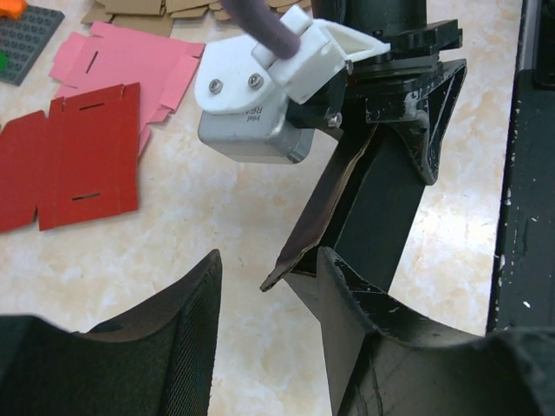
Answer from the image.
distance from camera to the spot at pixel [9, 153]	46.4 cm
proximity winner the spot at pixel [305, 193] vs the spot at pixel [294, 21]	the spot at pixel [294, 21]
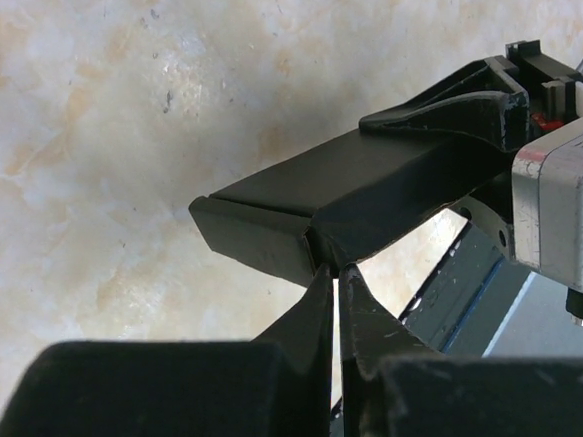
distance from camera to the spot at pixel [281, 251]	16.0 cm
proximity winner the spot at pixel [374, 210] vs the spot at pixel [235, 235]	the spot at pixel [374, 210]
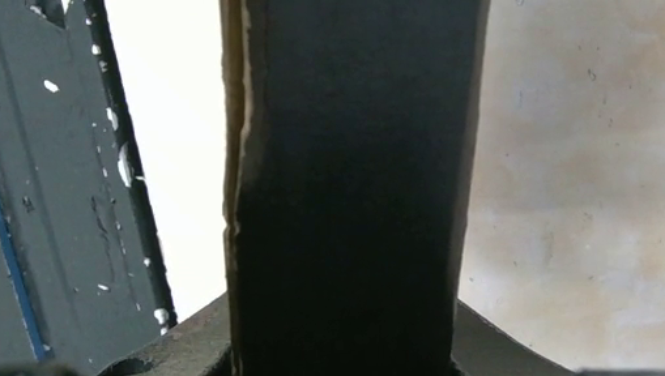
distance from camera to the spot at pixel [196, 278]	21.1 cm
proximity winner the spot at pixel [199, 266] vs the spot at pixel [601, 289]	the spot at pixel [601, 289]
